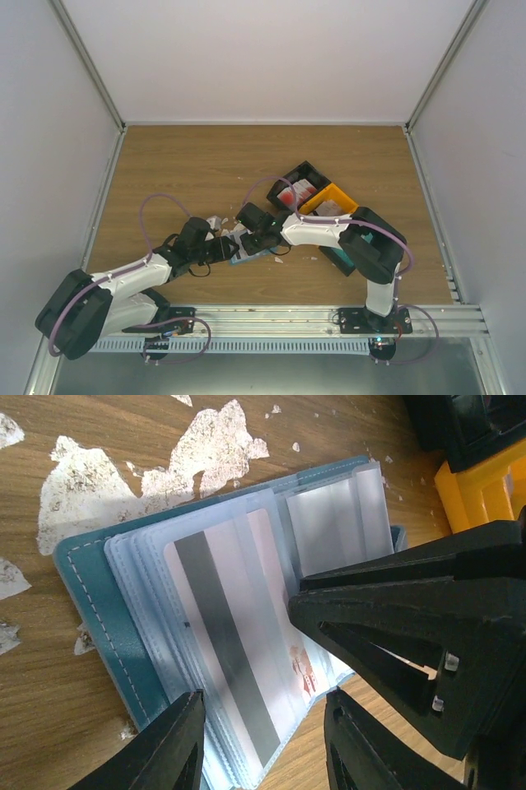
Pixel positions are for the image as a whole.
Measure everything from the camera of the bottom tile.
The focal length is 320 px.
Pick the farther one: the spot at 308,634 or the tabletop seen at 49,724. The spot at 308,634 is the more distant one.
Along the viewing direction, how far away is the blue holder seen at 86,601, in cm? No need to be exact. Roughly 9 centimeters from the viewpoint.
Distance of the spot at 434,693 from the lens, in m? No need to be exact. Depth: 0.11 meters.
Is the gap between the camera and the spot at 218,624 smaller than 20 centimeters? Yep
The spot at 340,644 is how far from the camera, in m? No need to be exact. The depth is 0.13 meters.
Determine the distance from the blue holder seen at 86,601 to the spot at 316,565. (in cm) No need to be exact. I'd say 9 centimeters.
